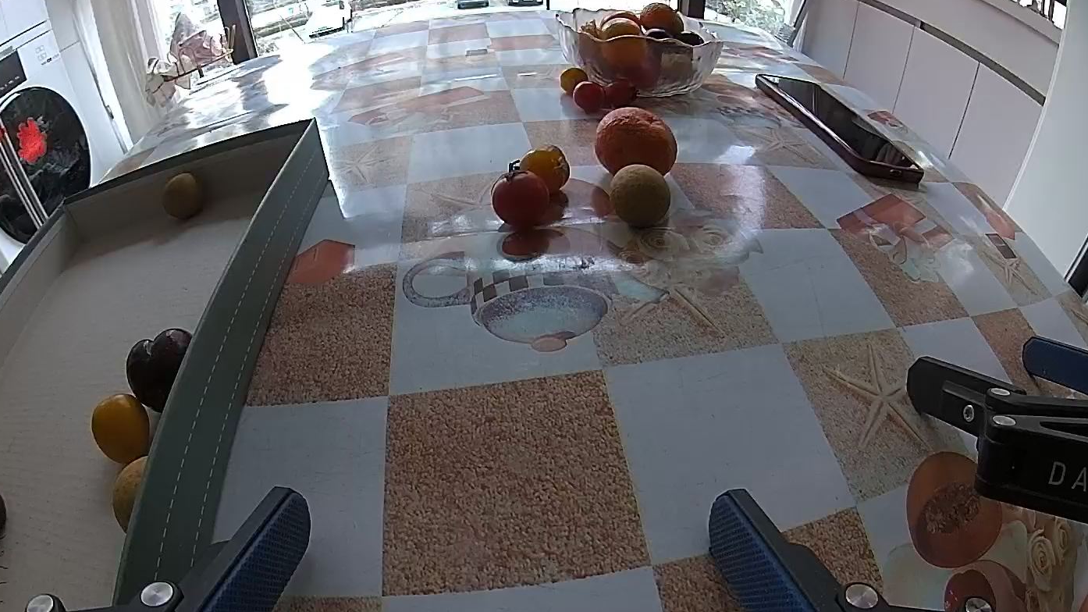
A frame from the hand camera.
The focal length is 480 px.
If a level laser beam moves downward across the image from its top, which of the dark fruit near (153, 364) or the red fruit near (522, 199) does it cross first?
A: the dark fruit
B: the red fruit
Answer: B
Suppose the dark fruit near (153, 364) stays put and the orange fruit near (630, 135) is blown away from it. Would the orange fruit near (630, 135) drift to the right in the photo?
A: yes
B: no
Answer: A
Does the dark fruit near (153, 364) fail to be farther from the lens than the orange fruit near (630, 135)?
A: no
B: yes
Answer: B
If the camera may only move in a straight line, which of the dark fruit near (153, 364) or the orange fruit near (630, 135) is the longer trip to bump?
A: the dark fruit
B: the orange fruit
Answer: B
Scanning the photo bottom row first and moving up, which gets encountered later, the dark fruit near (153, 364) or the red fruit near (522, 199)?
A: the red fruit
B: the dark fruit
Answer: A
